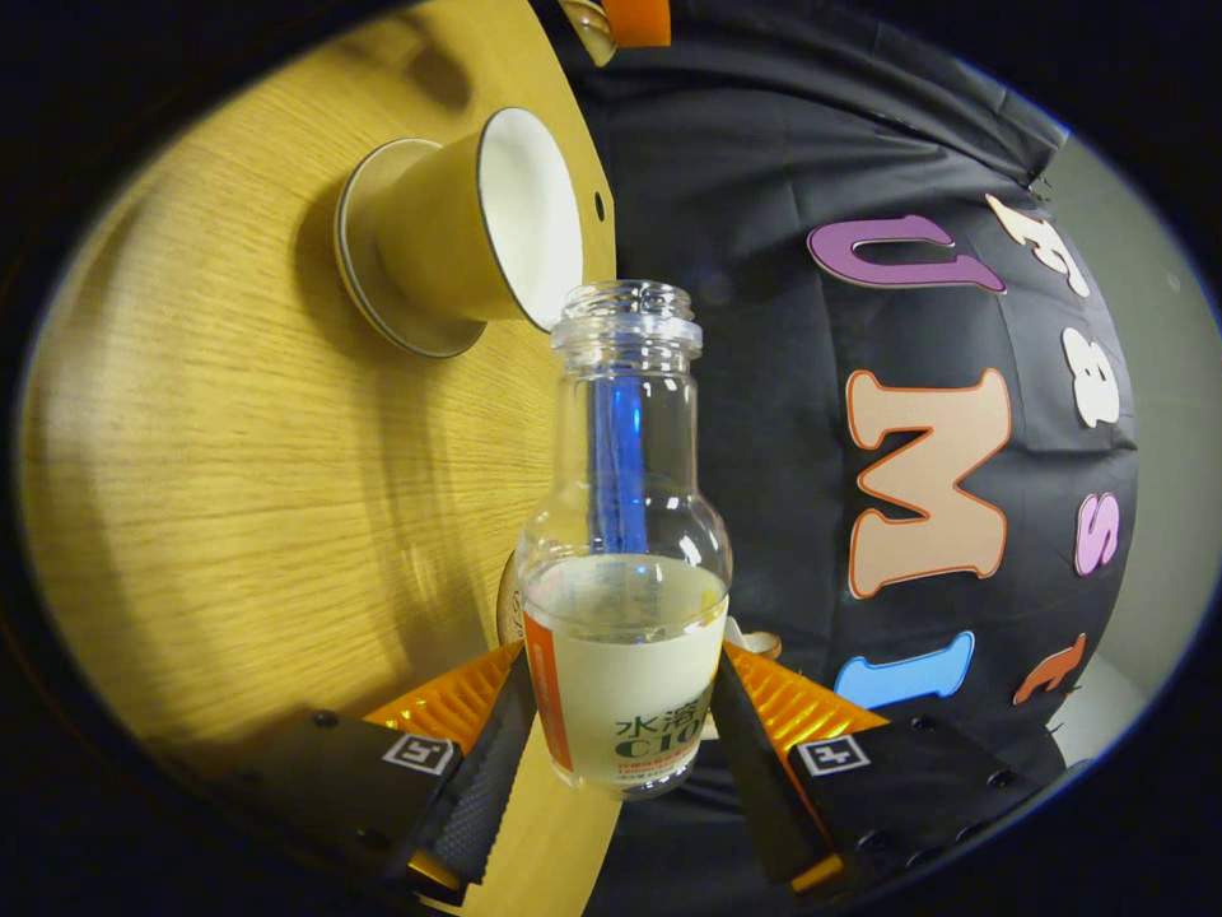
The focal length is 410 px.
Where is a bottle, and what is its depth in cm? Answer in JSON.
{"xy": [621, 543], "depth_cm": 9.3}
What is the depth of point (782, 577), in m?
0.545
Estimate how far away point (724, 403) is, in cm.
57.5
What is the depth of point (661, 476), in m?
0.098
